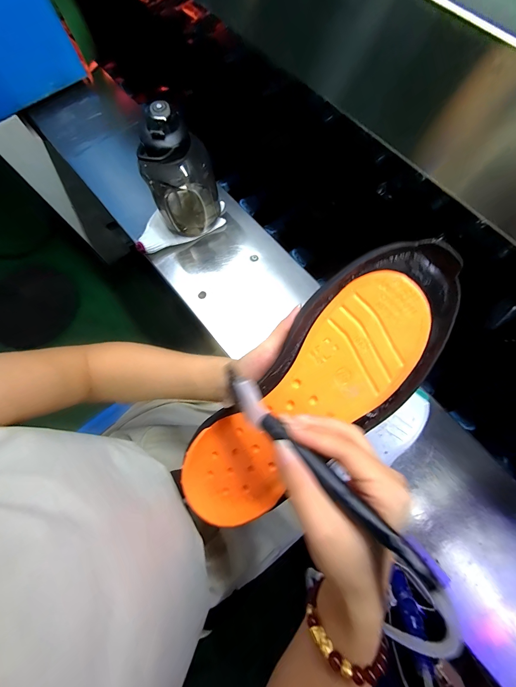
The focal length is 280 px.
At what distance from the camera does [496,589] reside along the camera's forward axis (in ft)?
1.36

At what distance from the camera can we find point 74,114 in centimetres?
73.6

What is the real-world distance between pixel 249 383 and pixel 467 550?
0.48m

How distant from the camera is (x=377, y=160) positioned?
2.324ft

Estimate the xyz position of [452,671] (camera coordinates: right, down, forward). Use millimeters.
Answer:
(334, 562, 484)

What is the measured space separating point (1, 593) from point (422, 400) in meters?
0.51

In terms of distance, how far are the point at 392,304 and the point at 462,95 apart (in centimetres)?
50.8

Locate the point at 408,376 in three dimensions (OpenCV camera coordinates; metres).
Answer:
(0.132, 0.029, 0.244)

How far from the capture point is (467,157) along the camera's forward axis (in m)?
0.53

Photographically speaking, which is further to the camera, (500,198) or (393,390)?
(500,198)

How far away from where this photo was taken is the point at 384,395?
0.822 ft

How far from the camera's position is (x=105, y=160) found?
0.70 m

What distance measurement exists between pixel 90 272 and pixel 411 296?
161.4cm

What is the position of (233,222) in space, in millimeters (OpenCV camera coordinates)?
(-53, -271, 628)

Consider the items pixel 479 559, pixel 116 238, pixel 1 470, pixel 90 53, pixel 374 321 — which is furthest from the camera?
pixel 116 238

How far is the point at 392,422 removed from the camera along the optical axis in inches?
18.67

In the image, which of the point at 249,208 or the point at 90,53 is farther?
the point at 90,53

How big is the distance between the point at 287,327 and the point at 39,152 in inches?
39.04

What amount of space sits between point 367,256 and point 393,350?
3.33 inches

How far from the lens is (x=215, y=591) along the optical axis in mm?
326

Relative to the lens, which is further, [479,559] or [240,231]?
[240,231]

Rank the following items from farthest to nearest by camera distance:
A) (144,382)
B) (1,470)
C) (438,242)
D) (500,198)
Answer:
(500,198) → (144,382) → (438,242) → (1,470)

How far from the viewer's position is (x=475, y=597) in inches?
16.41
